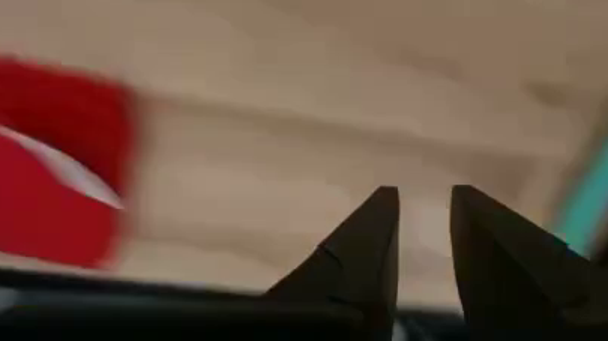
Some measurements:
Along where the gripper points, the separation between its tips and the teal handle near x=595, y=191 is 151 mm.
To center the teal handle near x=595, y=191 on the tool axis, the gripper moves 116 mm right and 79 mm down.
